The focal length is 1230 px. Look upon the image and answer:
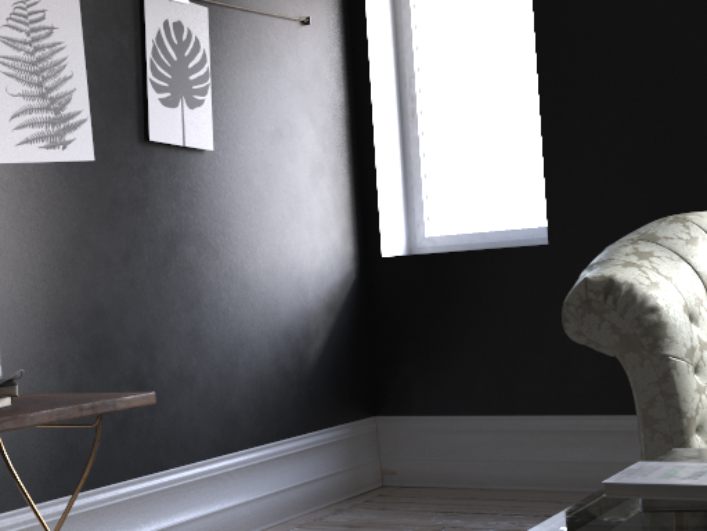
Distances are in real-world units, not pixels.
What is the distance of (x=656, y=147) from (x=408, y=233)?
1385 millimetres

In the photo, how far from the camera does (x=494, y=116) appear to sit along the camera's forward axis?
5.91 meters

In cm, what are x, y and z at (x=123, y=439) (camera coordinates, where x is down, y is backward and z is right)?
(60, -424, -80)

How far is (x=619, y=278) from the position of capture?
3622mm

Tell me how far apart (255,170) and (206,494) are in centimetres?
135

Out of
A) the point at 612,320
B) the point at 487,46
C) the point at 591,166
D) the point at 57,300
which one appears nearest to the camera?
the point at 612,320

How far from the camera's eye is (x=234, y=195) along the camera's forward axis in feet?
16.2

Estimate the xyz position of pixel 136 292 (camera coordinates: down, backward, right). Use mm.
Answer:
(96, -4349, -774)

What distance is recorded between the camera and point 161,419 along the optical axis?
4.43 meters

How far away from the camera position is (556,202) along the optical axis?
5412 mm

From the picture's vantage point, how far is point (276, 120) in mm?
5250

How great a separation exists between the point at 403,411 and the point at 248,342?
1.13 meters

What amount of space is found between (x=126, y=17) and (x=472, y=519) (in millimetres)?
2349

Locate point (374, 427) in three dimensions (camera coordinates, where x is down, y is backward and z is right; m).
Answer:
(0.77, -5.81, 0.10)

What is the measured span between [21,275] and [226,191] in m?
1.21

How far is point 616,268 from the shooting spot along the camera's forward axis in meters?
3.71

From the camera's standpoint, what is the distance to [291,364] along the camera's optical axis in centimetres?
523

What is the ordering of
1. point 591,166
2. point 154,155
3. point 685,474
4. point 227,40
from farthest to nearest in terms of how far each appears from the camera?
point 591,166 > point 227,40 > point 154,155 > point 685,474

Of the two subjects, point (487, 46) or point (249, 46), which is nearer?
point (249, 46)

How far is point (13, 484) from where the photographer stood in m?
3.76

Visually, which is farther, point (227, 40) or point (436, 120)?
point (436, 120)

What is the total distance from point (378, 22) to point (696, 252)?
247 centimetres
